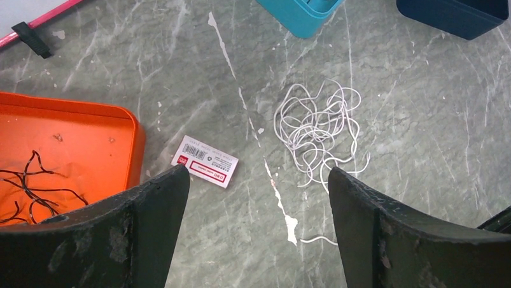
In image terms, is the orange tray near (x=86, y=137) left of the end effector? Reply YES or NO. YES
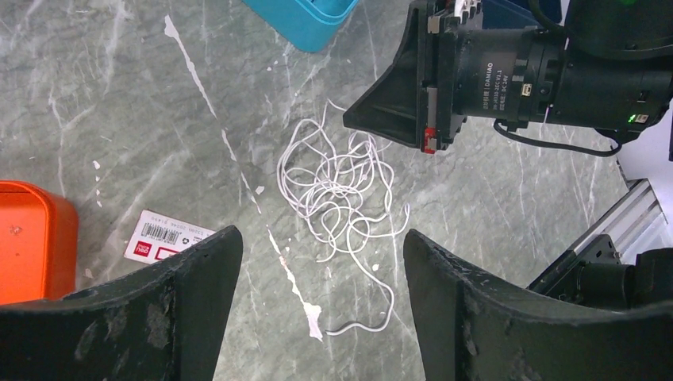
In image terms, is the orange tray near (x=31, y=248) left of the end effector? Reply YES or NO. YES
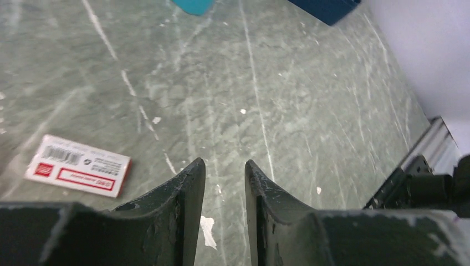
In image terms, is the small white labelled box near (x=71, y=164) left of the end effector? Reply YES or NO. YES
